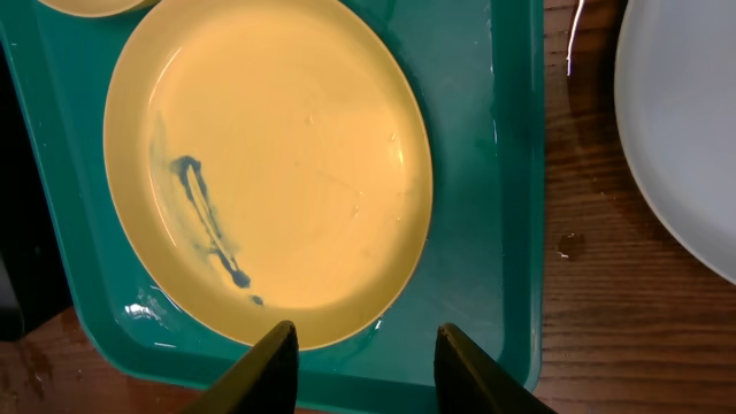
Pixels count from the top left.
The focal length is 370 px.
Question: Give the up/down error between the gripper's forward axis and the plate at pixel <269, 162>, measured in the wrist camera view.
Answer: 10 millimetres up

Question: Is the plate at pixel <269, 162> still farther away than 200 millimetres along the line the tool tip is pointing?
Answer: no

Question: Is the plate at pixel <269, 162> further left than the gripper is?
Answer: yes

